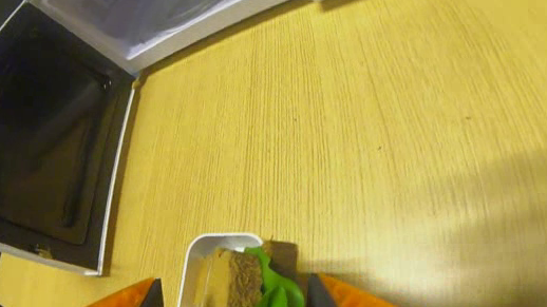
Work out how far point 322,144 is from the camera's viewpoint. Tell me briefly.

The camera is separated from point 322,144 by 11.1 inches.

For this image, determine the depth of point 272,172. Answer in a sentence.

The distance from the camera to point 272,172 comes out to 11.7 inches.

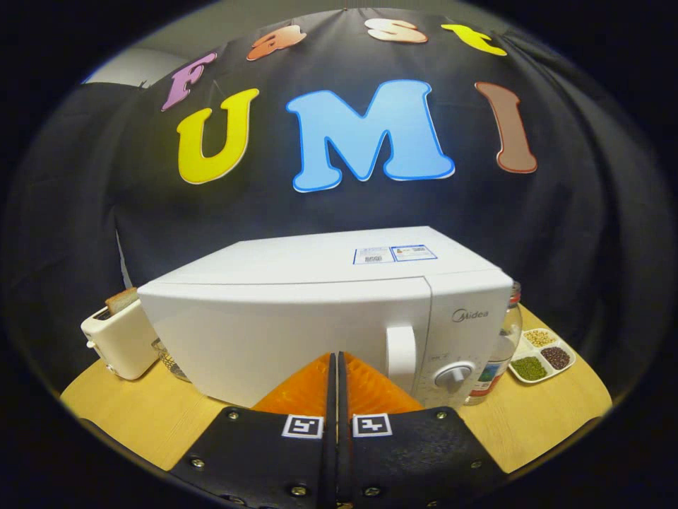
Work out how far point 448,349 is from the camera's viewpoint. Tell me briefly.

The camera is separated from point 448,349 by 6.1 inches.

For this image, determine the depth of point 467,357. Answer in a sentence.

The distance from the camera to point 467,357 comes out to 6.2 inches.

